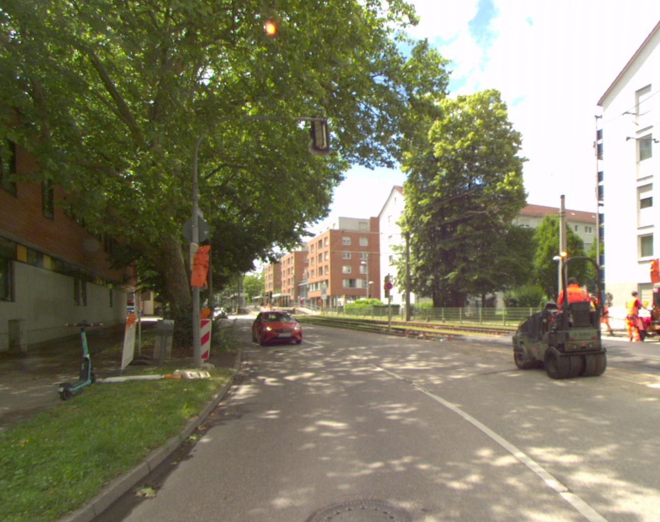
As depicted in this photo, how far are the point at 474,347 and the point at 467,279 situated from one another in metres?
18.2

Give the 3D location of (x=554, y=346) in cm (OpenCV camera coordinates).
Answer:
(433, 160, 800)

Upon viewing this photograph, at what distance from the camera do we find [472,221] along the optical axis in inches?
1545

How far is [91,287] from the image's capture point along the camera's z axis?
3334 cm

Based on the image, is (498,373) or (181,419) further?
(498,373)

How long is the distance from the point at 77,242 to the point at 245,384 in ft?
65.3

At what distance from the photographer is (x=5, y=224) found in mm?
17009

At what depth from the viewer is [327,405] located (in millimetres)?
7883

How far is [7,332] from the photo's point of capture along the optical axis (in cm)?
1840

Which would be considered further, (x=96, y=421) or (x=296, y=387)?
(x=296, y=387)

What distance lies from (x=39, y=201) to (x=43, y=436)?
17.0 metres

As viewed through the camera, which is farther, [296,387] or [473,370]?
[473,370]

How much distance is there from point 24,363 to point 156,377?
6482mm

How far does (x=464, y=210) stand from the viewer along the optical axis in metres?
35.8

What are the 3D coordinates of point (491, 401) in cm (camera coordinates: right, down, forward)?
(283, 242, 732)

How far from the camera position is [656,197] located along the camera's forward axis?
74.6 ft

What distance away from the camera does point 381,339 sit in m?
20.7

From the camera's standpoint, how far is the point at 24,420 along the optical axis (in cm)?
739

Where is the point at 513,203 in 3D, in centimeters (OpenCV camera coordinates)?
(1399, -426, 3282)

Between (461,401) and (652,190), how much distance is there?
23.2 meters

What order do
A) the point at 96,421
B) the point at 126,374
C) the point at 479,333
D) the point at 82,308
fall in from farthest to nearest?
the point at 82,308 > the point at 479,333 > the point at 126,374 > the point at 96,421

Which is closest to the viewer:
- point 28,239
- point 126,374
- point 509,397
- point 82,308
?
point 509,397

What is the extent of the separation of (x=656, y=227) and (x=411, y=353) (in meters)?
17.5
